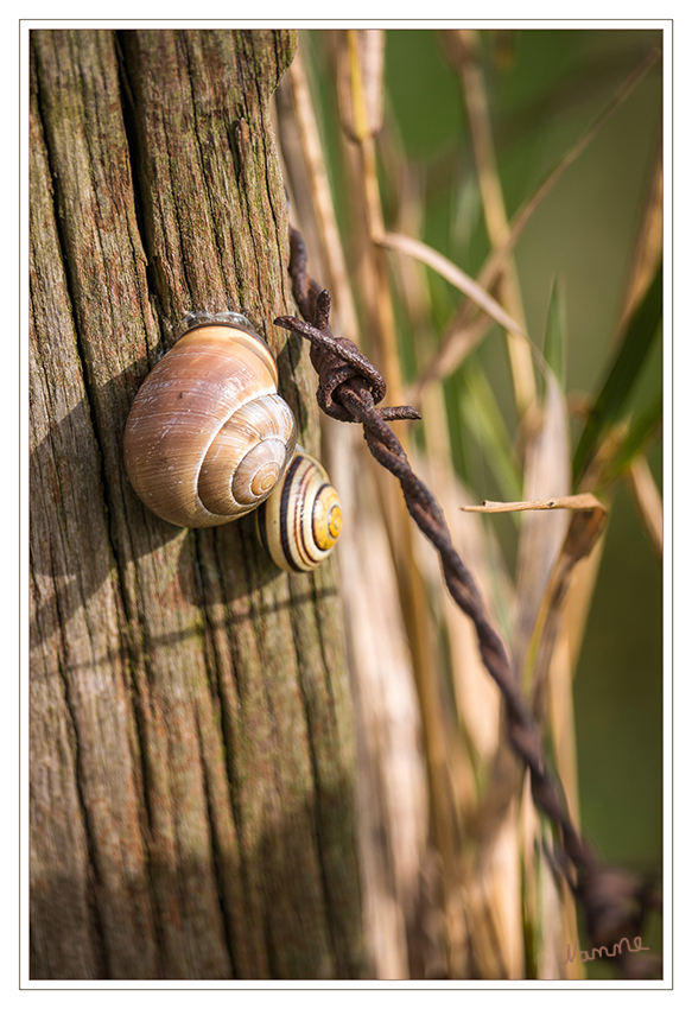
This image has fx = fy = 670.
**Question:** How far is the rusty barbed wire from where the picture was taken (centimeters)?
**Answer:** Approximately 7.0 cm.

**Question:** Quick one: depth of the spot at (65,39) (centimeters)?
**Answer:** Approximately 6.9 cm.

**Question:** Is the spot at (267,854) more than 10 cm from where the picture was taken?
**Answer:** No.

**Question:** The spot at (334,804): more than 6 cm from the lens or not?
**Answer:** Yes.

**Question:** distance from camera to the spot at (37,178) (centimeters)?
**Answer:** Approximately 7.0 cm.

